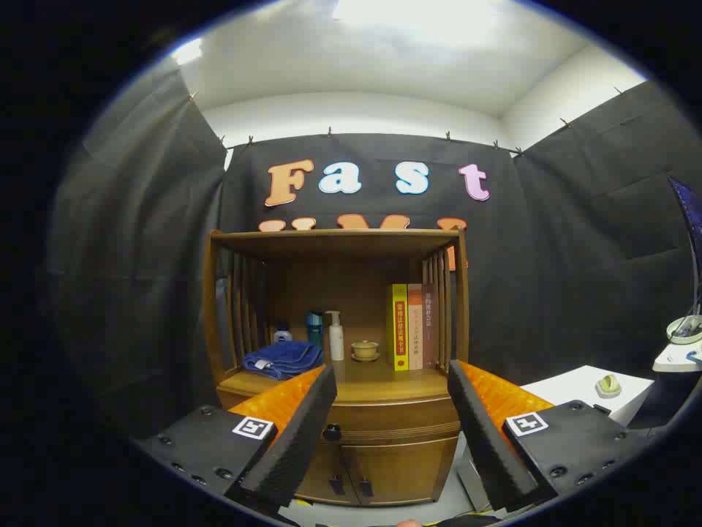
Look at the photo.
the closed drawer at pixel (386, 421) depth value:
405 millimeters.
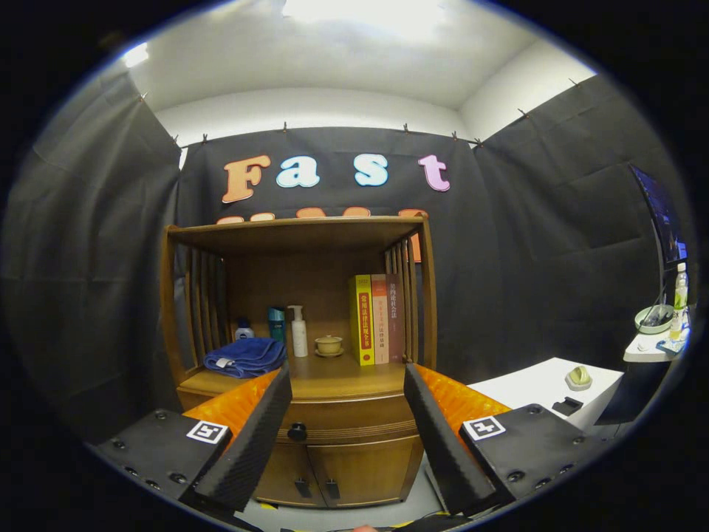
the wooden cabinet at pixel (343, 443) depth value:
377 millimeters.
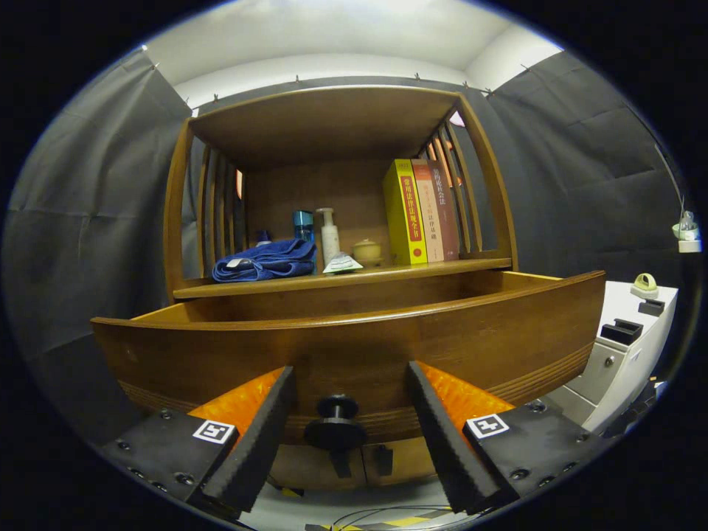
the countertop at pixel (344, 280) depth value:
328 millimeters.
